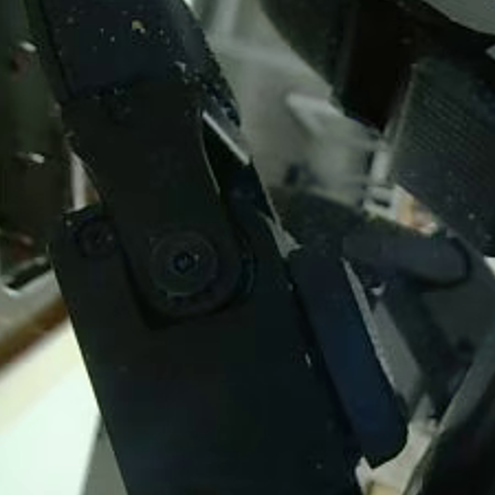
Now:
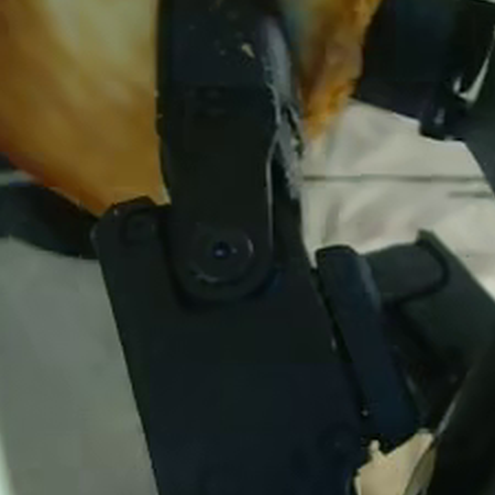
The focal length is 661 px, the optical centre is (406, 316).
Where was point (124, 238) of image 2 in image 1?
on the gripper
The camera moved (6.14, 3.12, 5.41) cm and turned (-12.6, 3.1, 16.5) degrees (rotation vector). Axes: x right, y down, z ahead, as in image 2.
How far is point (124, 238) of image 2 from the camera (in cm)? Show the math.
Same point in image 1: it moves with the camera, so can't triangulate
Estimated depth ≈ 7.4 cm
